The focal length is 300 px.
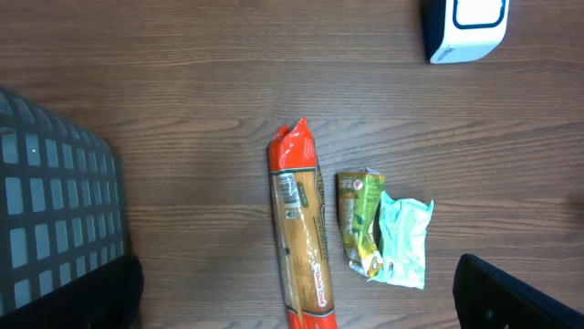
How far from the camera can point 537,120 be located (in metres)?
0.464

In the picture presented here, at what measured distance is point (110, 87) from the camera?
42.2cm

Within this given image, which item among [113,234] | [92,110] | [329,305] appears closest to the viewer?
[113,234]

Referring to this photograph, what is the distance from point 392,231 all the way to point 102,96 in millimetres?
451

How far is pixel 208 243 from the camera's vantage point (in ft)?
1.364

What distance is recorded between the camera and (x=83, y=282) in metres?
0.073

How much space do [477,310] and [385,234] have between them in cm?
33.9

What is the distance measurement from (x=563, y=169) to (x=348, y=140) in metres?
0.347

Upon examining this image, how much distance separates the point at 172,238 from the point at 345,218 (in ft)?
0.792

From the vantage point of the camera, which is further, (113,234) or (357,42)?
(357,42)

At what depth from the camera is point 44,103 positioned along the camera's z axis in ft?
1.358

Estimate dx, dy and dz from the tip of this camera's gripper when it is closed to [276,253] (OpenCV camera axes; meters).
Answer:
(-0.026, 0.091, 0.326)

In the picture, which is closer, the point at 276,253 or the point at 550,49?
the point at 276,253

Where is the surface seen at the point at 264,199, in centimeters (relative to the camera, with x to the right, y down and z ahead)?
(-4.4, 4.9, 42.5)

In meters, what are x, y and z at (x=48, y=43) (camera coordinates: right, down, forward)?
(-0.353, -0.175, 0.420)

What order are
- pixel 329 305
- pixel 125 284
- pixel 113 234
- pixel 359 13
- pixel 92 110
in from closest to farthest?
1. pixel 125 284
2. pixel 113 234
3. pixel 329 305
4. pixel 92 110
5. pixel 359 13

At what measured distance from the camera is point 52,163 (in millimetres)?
247

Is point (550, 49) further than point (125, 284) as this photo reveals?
Yes

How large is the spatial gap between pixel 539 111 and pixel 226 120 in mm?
489

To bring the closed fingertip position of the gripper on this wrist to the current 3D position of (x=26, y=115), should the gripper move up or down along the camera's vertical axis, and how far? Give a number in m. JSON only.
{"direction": "up", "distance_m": 0.073}

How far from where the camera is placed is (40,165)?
0.230m

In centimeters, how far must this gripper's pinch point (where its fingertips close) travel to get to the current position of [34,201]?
22.8

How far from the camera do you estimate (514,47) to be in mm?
470

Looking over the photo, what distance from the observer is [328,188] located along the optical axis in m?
0.433

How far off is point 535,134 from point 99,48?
674 millimetres

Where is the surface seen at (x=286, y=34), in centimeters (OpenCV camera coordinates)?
(-1.2, -19.8, 44.5)

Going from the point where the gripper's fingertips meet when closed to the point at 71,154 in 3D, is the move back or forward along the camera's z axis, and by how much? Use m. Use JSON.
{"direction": "forward", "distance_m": 0.183}
